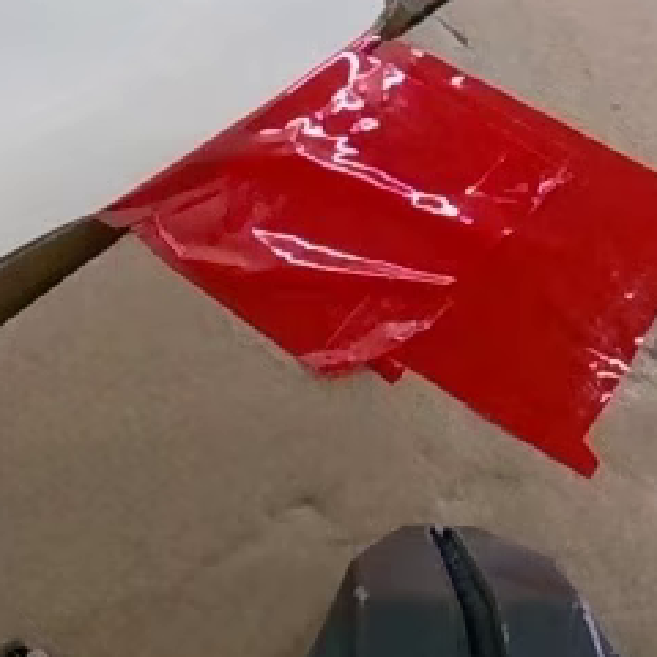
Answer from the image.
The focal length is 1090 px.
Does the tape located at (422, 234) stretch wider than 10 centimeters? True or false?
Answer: false
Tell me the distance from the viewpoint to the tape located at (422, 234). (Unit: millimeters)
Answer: Maybe 125 millimeters.
